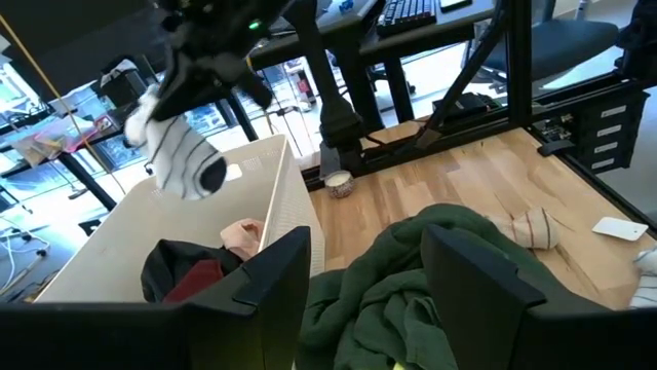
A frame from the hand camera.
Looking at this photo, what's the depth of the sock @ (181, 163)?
It's roughly 36.6 centimeters from the lens.
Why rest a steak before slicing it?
Resting helps the meat keep more of its juices when it's cut.
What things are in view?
Basket, striped socks, green cloth, robot arm, wooden table, keyboard, chair, drawers.
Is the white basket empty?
No, there are some dark, red and pink fabric items in it.
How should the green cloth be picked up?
Pinch one of its raised folds and lift it slowly so it doesn't drag other things along.
